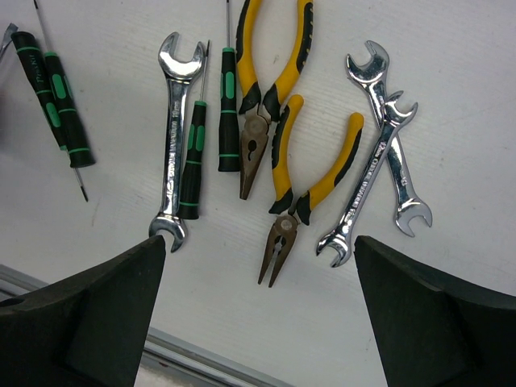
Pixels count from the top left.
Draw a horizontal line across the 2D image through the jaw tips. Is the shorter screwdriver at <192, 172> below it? No.
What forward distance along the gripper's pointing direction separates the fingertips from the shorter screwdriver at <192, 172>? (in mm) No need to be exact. 108 millimeters.
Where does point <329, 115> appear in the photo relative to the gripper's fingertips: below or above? Above.
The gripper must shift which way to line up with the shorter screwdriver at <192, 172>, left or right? Left.
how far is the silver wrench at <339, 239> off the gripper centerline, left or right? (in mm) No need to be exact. 68 millimeters to the right.
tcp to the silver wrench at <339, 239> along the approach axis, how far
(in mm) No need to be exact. 68 millimeters.
